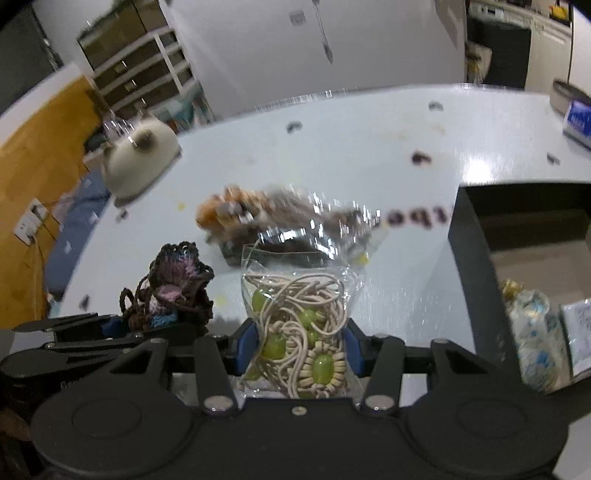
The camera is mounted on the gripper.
Would you say the spot at column 460, row 312 sits under 50 cm away from the camera?
Options: Yes | No
Yes
Would you say the spot at column 299, row 391 sits under 30 cm away from the camera?
Options: No | Yes
Yes
Would you say the spot at column 285, row 347 sits under 6 cm away from the camera?
Options: Yes | No
No
Would you say the spot at column 278, row 121 sits under 20 cm away from the camera?
Options: No | Yes
No
Would you say the spot at column 273, row 471 sits under 1.6 cm away from the camera?
Options: Yes | No
No
Would you say the spot at column 445, row 363 sits under 3 cm away from the camera?
Options: Yes | No
No
Give me the depth of the spot at column 320, row 207.
Options: 64.7 cm | 30.1 cm | 138.6 cm
30.1 cm
